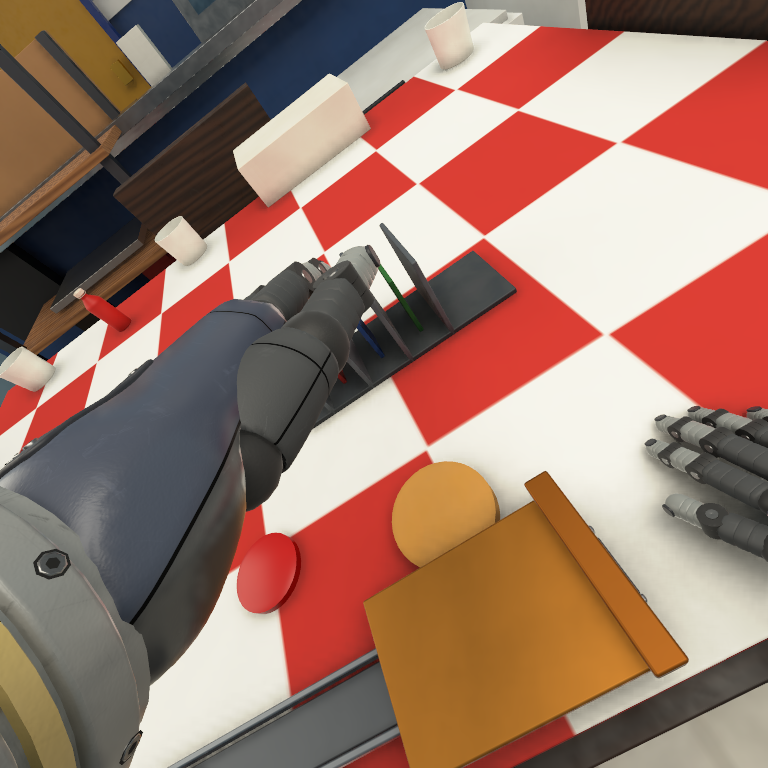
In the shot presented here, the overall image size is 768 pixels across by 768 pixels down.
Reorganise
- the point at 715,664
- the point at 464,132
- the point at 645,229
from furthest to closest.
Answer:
the point at 464,132
the point at 645,229
the point at 715,664

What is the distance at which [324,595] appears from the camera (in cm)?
40.5

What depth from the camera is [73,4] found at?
2816 mm

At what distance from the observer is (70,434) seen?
75 millimetres

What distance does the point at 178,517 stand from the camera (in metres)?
0.072

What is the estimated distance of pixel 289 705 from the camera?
0.347 metres

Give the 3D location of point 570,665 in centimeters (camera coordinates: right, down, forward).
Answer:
(11.7, 17.7, 26.2)

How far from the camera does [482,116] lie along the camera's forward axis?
0.784m

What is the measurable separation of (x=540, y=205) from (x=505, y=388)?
0.293 meters

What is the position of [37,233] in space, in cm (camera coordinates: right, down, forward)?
(-160.2, -69.6, 192.4)

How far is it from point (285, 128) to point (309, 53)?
3.930 feet

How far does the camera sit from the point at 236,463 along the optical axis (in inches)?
3.41

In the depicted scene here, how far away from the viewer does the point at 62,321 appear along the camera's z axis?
1.714m

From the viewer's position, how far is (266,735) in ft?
1.152

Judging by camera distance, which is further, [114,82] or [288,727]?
[114,82]

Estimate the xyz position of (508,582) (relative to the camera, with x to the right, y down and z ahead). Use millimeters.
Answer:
(91, 145, 304)

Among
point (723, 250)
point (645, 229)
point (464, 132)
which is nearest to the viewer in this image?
point (723, 250)

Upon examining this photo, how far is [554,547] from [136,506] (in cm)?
30.2

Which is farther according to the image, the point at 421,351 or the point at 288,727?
the point at 421,351

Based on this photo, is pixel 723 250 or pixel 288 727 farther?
pixel 723 250

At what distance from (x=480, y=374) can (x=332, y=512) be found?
222 mm

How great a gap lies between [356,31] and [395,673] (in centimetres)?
232.8

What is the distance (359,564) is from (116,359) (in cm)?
88.1
